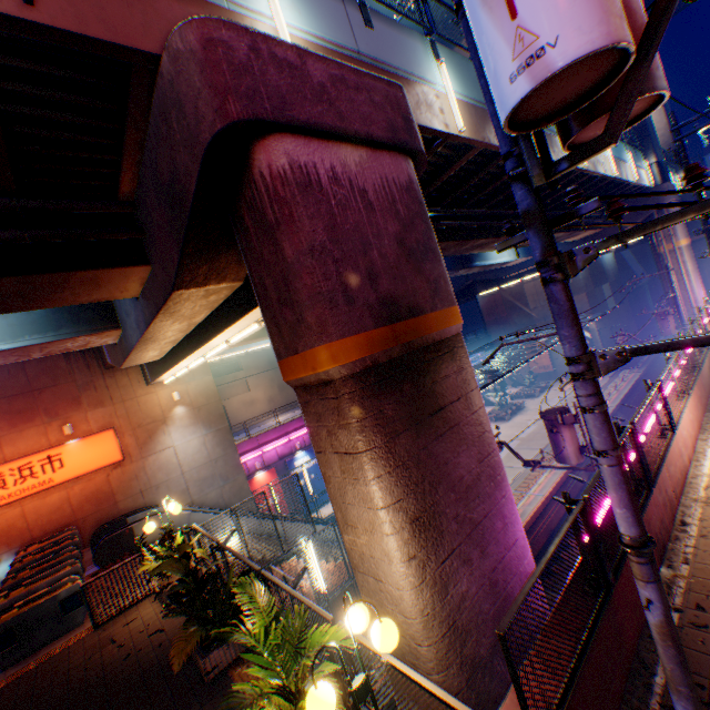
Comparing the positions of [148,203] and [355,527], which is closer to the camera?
[355,527]

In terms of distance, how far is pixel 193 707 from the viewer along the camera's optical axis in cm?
579

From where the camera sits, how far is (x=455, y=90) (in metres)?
9.46

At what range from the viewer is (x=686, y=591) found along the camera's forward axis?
5.24 metres

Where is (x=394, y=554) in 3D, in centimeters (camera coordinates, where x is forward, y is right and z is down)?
(477, 53, 268)

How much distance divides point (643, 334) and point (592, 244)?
62567 mm

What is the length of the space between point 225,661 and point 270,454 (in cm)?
2012

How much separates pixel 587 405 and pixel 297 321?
3416 millimetres

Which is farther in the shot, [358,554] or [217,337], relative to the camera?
[217,337]

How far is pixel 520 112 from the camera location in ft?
8.39

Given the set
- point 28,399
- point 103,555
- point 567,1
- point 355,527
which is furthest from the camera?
point 28,399

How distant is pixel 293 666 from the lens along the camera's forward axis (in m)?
4.28

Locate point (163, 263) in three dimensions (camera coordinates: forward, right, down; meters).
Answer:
(6.66, -3.59, -1.72)

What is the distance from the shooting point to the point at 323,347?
15.2ft

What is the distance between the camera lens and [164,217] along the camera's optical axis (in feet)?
19.7

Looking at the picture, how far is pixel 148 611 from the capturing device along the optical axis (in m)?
9.02

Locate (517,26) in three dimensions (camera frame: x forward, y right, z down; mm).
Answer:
(2191, 1003, -2030)

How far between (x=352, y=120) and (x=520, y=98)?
12.7ft

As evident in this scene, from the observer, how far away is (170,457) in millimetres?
18328

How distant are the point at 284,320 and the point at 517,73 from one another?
12.1ft

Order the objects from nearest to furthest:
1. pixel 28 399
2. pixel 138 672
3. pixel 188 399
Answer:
pixel 138 672 → pixel 28 399 → pixel 188 399

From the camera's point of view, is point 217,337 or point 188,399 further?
point 188,399

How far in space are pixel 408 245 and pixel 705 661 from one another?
6649mm
